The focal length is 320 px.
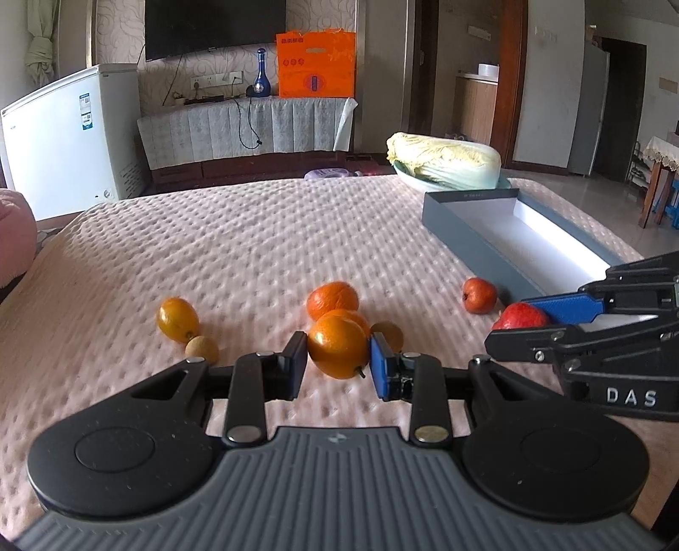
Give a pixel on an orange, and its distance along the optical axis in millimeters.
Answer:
[338,347], 143 millimeters

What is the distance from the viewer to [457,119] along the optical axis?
3.176m

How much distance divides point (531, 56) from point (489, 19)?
1.336m

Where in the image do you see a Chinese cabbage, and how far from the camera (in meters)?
(446,161), 0.459 meters

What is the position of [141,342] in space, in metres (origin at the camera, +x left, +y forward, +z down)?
(0.160, 0.216, 0.062)

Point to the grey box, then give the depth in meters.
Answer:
[479, 243], 0.285 meters

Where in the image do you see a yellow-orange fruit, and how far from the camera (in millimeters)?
(177, 318), 211 millimeters

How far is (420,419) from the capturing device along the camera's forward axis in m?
0.065

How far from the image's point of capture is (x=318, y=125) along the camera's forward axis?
160.2 centimetres

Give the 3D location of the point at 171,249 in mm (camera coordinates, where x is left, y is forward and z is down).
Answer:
(194, 333, -19)

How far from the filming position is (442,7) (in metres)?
2.446

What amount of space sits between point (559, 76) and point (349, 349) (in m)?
3.169

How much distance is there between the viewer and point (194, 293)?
0.270 m

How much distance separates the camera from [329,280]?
29.4 cm

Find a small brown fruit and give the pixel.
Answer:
[201,349]

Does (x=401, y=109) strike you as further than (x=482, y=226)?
Yes

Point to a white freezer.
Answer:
[67,136]

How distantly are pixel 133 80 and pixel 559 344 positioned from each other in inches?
87.23

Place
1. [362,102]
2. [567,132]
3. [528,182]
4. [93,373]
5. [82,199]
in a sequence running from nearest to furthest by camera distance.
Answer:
[93,373] → [528,182] → [82,199] → [362,102] → [567,132]

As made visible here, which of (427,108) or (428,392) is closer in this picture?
(428,392)

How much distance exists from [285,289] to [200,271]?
0.095m

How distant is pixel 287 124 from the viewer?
157.1 centimetres

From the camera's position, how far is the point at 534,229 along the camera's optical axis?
0.392m
